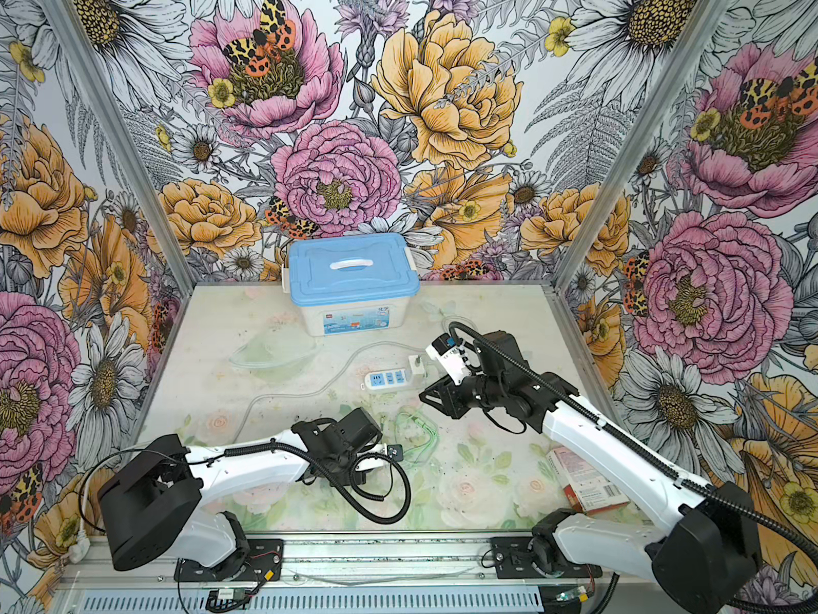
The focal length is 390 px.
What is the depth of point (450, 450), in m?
0.896
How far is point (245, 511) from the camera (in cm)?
81.5
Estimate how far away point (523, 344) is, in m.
1.098
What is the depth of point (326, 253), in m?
1.069
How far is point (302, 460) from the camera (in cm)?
56.4
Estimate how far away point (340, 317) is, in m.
1.040
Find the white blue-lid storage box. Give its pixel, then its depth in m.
(341, 284), 0.999 m
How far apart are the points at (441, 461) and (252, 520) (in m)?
0.423
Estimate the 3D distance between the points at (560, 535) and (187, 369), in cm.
91.3
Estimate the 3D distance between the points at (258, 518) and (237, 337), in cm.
49.3
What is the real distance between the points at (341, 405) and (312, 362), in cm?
15.5
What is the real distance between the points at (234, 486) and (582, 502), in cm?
69.1
